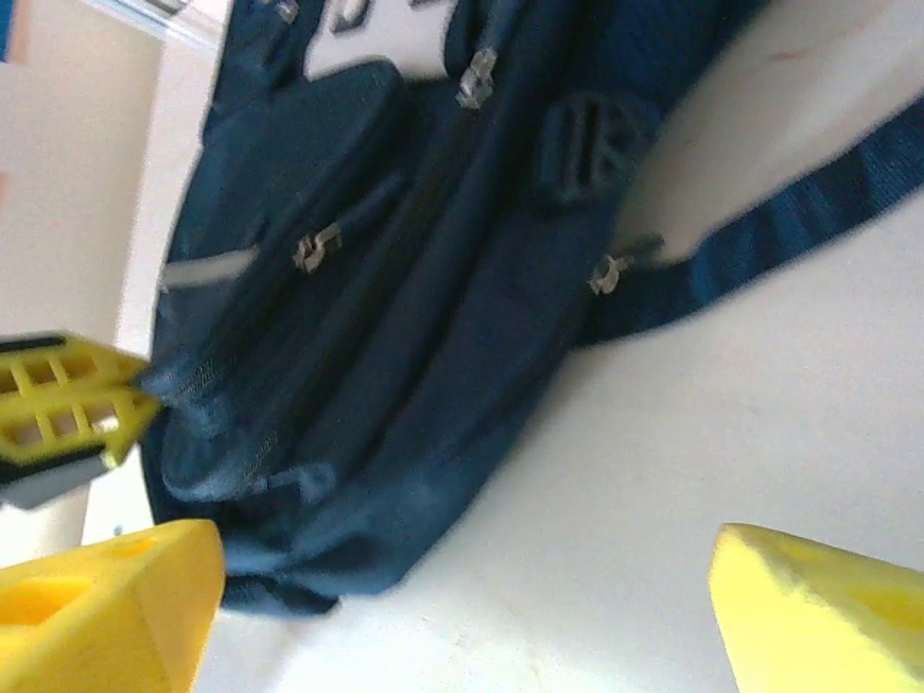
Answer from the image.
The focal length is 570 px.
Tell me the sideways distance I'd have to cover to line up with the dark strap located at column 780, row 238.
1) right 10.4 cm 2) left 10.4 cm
1) right 10.4 cm
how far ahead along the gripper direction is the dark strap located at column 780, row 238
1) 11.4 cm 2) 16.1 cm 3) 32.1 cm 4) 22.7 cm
1) 11.4 cm
